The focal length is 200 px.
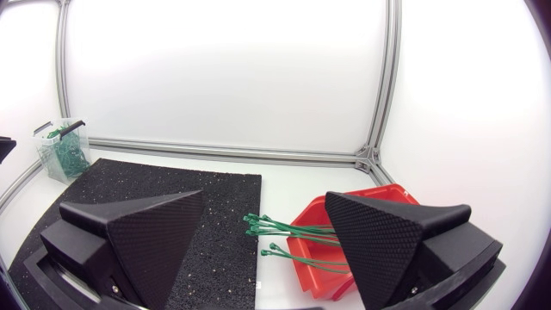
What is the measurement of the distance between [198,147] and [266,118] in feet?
0.786

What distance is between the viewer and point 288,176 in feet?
1.841

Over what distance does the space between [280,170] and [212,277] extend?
0.381 m

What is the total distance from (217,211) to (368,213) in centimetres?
38.4

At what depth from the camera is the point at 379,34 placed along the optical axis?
46.8 cm

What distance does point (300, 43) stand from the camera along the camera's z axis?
49.8 centimetres

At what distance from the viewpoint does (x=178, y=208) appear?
7.4 centimetres

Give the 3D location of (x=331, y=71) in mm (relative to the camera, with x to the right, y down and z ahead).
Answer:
(189, -218, 532)

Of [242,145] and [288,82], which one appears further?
[242,145]

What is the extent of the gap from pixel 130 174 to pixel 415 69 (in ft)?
2.812

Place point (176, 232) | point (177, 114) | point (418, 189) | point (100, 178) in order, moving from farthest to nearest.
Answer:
point (177, 114)
point (100, 178)
point (418, 189)
point (176, 232)

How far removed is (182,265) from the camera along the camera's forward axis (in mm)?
264

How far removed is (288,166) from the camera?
61.0 cm

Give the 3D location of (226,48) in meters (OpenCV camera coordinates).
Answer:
(-0.116, -0.277, 0.506)

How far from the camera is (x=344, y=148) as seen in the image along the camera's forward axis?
25.30 inches

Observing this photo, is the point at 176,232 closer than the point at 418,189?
Yes

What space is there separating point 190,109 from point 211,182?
0.255 m

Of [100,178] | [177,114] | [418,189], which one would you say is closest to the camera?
[418,189]

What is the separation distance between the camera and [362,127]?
608 mm

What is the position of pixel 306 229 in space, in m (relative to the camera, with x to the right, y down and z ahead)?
(0.064, 0.138, 0.294)

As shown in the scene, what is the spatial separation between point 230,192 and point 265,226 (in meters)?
0.186

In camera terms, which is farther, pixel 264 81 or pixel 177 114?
pixel 177 114

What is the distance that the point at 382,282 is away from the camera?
48 mm
